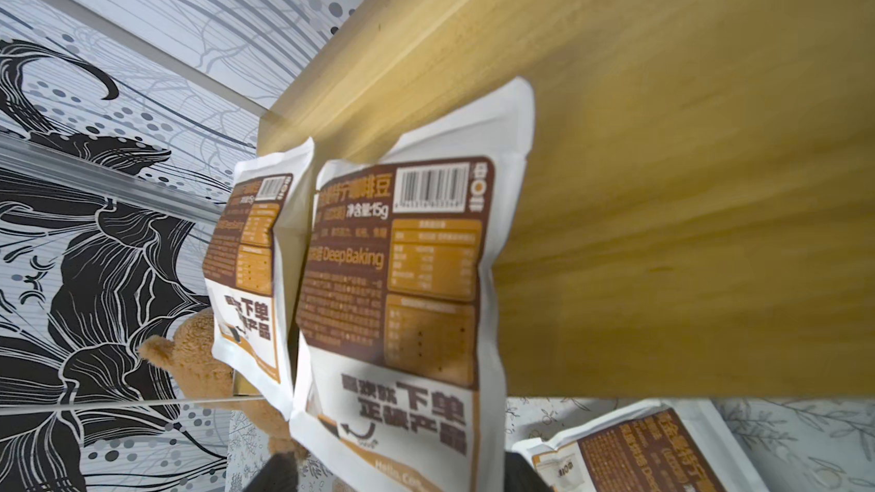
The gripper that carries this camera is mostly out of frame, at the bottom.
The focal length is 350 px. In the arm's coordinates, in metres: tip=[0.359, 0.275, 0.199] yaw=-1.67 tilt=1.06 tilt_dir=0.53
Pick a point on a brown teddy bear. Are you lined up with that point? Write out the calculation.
Brown teddy bear: at (205, 377)
Going straight down, the gripper lands at: (407, 469)
Gap right in the picture ≈ -0.379 m
Gap up in the picture ≈ 0.036 m
Picture right, in the arm's axes = (cos(yaw), sin(yaw)) = (cos(-1.67), sin(-1.67)) = (-0.099, -0.995)
Picture up, in the arm's axes = (-sin(yaw), cos(yaw)) = (0.995, -0.099)
Move = gap right * picture right + gap up * picture up = -0.379 * (-0.099, -0.995) + 0.036 * (0.995, -0.099) = (0.073, 0.374) m
New position = tip + move = (0.359, 0.275) + (0.073, 0.374) = (0.432, 0.649) m
Distance to move = sqrt(0.073^2 + 0.374^2) = 0.381 m
Lined up (within 0.02 m)? 0.381 >= 0.02, so no
